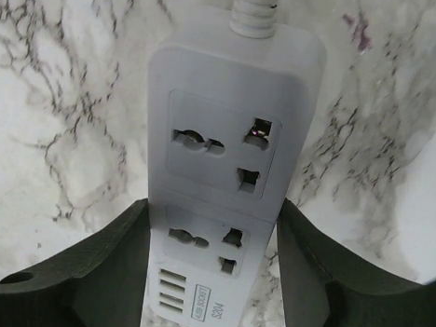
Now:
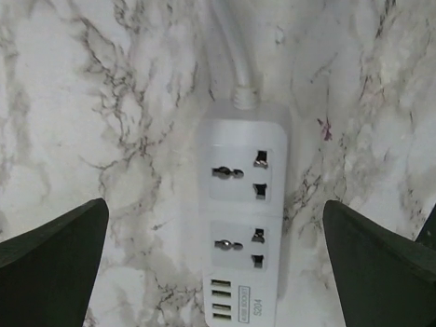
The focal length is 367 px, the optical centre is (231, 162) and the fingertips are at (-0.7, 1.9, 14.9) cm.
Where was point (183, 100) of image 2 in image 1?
[122, 24]
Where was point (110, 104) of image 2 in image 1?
[20, 53]
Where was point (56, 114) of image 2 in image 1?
out of view
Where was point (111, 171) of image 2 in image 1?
[57, 149]
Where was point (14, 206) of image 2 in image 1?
out of view
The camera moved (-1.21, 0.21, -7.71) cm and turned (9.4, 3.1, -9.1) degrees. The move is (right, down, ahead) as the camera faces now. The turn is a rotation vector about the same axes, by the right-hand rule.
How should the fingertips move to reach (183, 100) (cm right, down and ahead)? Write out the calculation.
Same point in image 1: (122, 24)
Lens distortion: small
Without the rotation = (122, 24) rotated by (-9.4, -3.1, 9.1) degrees = (124, 71)
Shift in x = 124 - 183 = -59 px
Pixels from centre = 124 - 231 = -107 px
Depth = (focal length * move right - pixels from centre * move ahead) / shift = (367 * (-1.21) - (-107) * (-7.71)) / (-59) = (-444.07 - 824.97) / (-59) = -1269.04 / (-59) = 21.5 cm
Right of the camera = (x - centre x) * depth / focal length = (183 - 231) * 21.5 / 367 = -2.8 cm
Down from the camera = (y - centre y) * depth / focal length = (100 - 162) * 21.5 / 367 = -3.6 cm
Offset = (right, down, depth) - fingertips = (-2.8, -3.6, 21.5) - (-0.7, 1.9, 14.9) = (-2.1, -5.5, 6.6) cm
Is that point where the fingertips would close? no
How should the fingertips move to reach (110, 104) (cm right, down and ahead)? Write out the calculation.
Same point in image 1: (20, 53)
Lens distortion: small
Without the rotation = (20, 53) rotated by (-9.4, -3.1, 9.1) degrees = (18, 81)
Shift in x = 18 - 110 = -92 px
Pixels from centre = 18 - 231 = -213 px
Depth = (focal length * move right - pixels from centre * move ahead) / shift = (367 * (-1.21) - (-213) * (-7.71)) / (-92) = (-444.07 - 1642.23) / (-92) = -2086.3 / (-92) = 22.7 cm
Right of the camera = (x - centre x) * depth / focal length = (110 - 231) * 22.7 / 367 = -7.5 cm
Down from the camera = (y - centre y) * depth / focal length = (104 - 162) * 22.7 / 367 = -3.6 cm
Offset = (right, down, depth) - fingertips = (-7.5, -3.6, 22.7) - (-0.7, 1.9, 14.9) = (-6.8, -5.5, 7.8) cm
Is that point where the fingertips would close? no
